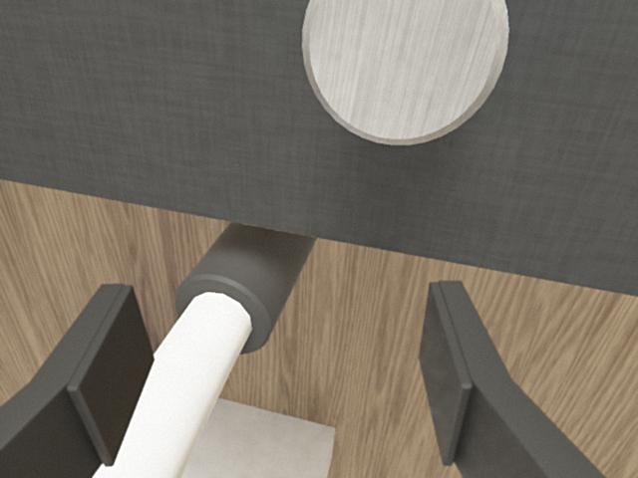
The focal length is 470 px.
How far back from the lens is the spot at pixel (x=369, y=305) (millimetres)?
Seen from the camera, the spot at pixel (x=369, y=305) lies at a depth of 1432 millimetres.
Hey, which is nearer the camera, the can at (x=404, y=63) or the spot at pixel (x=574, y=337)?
Of the two, the can at (x=404, y=63) and the spot at pixel (x=574, y=337), the one nearest the camera is the can at (x=404, y=63).
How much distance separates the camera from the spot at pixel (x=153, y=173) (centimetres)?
The spot at pixel (x=153, y=173) has a depth from the camera of 36.2 centimetres.
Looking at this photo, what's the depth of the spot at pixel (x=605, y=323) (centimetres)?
The camera sees the spot at pixel (x=605, y=323) at a depth of 125.8 centimetres.
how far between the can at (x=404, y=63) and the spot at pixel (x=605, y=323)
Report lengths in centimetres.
The can at (x=404, y=63) and the spot at pixel (x=605, y=323) are 134.8 centimetres apart.
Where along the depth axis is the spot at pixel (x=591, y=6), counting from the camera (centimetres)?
The spot at pixel (x=591, y=6) appears at a camera distance of 23.7 centimetres.
